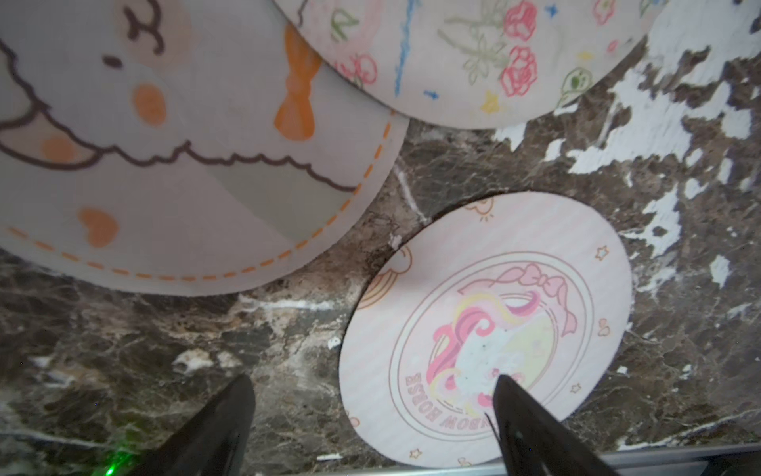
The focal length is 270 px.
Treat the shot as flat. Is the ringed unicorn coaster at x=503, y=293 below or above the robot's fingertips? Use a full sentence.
The ringed unicorn coaster at x=503, y=293 appears above the robot's fingertips in the shot.
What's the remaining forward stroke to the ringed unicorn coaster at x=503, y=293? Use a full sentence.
Along where the gripper points, the separation between its tips and the ringed unicorn coaster at x=503, y=293 is 5 centimetres.
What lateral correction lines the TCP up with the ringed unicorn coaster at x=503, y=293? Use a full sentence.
The arm's lateral step to align the jaws with the ringed unicorn coaster at x=503, y=293 is 7 centimetres to the right.
